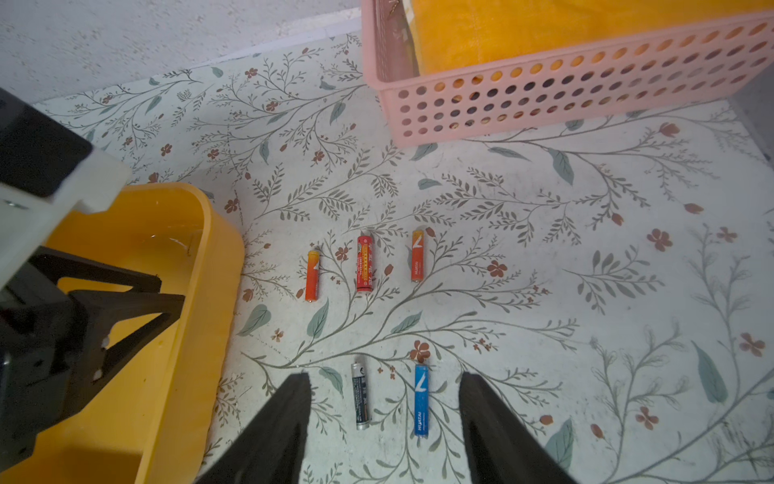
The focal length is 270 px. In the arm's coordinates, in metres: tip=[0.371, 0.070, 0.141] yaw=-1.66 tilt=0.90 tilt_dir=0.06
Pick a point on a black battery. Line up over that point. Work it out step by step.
Black battery: pixel (359, 396)
Going straight down, the gripper lands at: (413, 379)
Offset right in the picture ≈ -0.041 m
Offset up in the picture ≈ -0.012 m
Picture right, in the arm's axes = (cos(yaw), sin(yaw)) = (cos(-1.66), sin(-1.66)) = (-0.089, -0.996)
Picture up, in the arm's axes = (-sin(yaw), cos(yaw)) = (0.996, -0.089)
Move = offset right · picture right + offset up · picture up = -0.041 · (-0.089, -0.996) + (-0.012) · (0.996, -0.089) = (-0.008, 0.042) m
Target = tip + move = (0.371, 0.070) + (-0.008, 0.042) = (0.363, 0.112) m
Distance to move = √((-0.008)² + 0.042²) = 0.043 m
Lined up already (within 0.02 m)? 0.043 ≥ 0.02, so no
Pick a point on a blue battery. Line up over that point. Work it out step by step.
Blue battery: pixel (420, 400)
Going straight down, the gripper lands at: (413, 379)
Offset right in the picture ≈ 0.004 m
Offset up in the picture ≈ -0.014 m
Picture right, in the arm's axes = (cos(yaw), sin(yaw)) = (cos(-1.66), sin(-1.66)) = (-0.089, -0.996)
Picture up, in the arm's axes = (-sin(yaw), cos(yaw)) = (0.996, -0.089)
Move = offset right · picture right + offset up · picture up = 0.004 · (-0.089, -0.996) + (-0.014) · (0.996, -0.089) = (-0.014, -0.003) m
Target = tip + move = (0.371, 0.070) + (-0.014, -0.003) = (0.357, 0.067) m
Distance to move = √((-0.014)² + (-0.003)²) = 0.014 m
Lined up already (within 0.02 m)? 0.014 < 0.02, so yes
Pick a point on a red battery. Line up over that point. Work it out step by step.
Red battery: pixel (365, 263)
Going straight down, the gripper lands at: (413, 379)
Offset right in the picture ≈ -0.038 m
Offset up in the picture ≈ 0.086 m
Picture right, in the arm's axes = (cos(yaw), sin(yaw)) = (cos(-1.66), sin(-1.66)) = (-0.089, -0.996)
Picture up, in the arm's axes = (-sin(yaw), cos(yaw)) = (0.996, -0.089)
Move = offset right · picture right + offset up · picture up = -0.038 · (-0.089, -0.996) + 0.086 · (0.996, -0.089) = (0.089, 0.030) m
Target = tip + move = (0.371, 0.070) + (0.089, 0.030) = (0.460, 0.100) m
Distance to move = √(0.089² + 0.030²) = 0.094 m
Lined up already (within 0.02 m)? 0.094 ≥ 0.02, so no
